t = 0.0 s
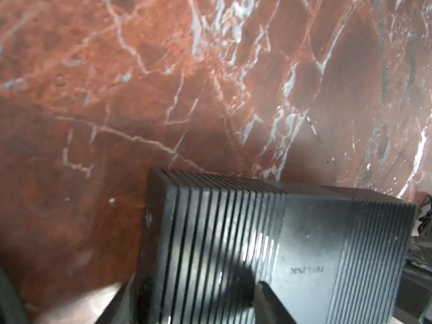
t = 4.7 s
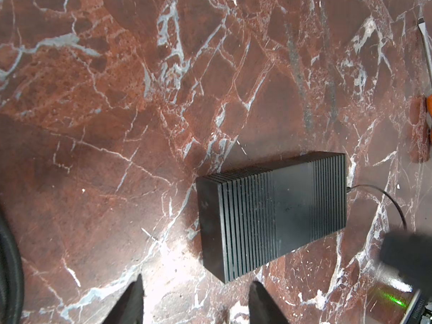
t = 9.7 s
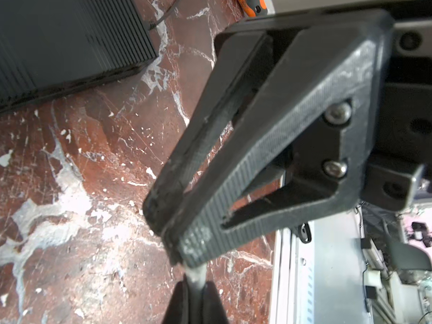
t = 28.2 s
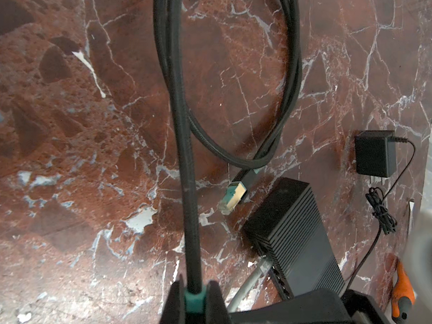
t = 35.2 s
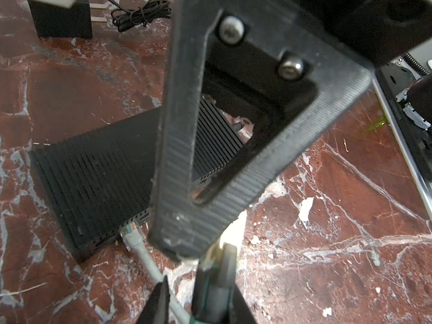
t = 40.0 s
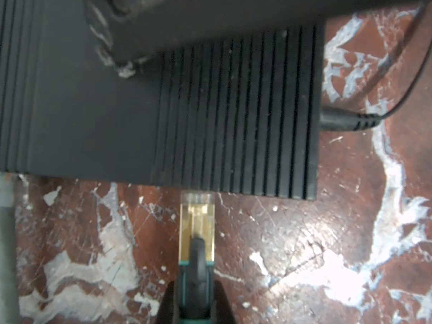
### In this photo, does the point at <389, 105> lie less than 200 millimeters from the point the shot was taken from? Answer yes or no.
Yes.

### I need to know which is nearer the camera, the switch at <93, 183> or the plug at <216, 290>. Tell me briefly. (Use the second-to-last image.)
The plug.

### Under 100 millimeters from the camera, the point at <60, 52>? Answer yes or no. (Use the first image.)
Yes.

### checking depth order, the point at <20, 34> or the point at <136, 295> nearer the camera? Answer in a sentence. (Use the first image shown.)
It's the point at <20, 34>.

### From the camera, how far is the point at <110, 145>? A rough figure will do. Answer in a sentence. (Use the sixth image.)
I'd estimate 72 millimeters.

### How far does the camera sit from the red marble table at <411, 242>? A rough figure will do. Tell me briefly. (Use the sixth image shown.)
107 millimeters, roughly.

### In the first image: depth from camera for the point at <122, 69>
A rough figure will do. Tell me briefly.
Looks like 86 millimeters.

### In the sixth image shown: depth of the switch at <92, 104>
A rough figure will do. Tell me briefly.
Maybe 72 millimeters.

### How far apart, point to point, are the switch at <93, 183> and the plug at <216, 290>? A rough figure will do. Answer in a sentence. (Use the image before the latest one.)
They're about 101 millimeters apart.

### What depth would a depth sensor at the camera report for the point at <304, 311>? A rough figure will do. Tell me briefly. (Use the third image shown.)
352 millimeters or so.

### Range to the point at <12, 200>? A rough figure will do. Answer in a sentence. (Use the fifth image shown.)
The point at <12, 200> sits about 144 millimeters away.

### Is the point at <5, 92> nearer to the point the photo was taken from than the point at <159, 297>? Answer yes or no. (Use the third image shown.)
Yes.

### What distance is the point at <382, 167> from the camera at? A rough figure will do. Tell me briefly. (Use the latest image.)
107 millimeters from the camera.

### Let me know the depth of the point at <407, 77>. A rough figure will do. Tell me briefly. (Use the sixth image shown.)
About 109 millimeters.

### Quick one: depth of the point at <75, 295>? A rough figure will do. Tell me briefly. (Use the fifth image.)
134 millimeters or so.

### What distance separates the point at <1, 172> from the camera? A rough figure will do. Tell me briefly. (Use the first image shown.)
Around 72 millimeters.

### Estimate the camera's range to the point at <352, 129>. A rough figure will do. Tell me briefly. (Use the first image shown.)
Roughly 174 millimeters from the viewpoint.

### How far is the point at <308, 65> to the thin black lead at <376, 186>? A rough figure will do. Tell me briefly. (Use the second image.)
Estimated: 179 millimeters.

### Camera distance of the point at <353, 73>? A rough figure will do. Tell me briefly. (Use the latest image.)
Roughly 107 millimeters.

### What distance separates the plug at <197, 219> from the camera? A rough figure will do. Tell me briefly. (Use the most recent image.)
About 81 millimeters from the camera.

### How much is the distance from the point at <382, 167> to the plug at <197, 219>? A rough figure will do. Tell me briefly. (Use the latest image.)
Roughly 82 millimeters.

